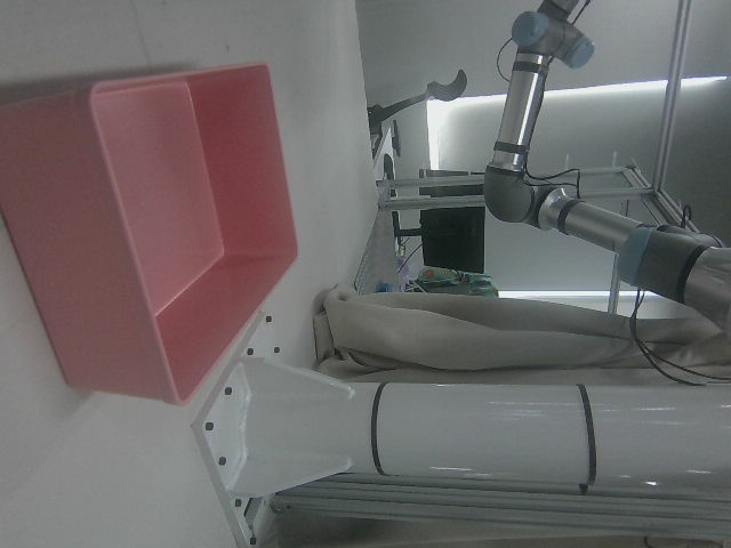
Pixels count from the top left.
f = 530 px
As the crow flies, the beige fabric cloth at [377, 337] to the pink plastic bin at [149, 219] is 582 millimetres.
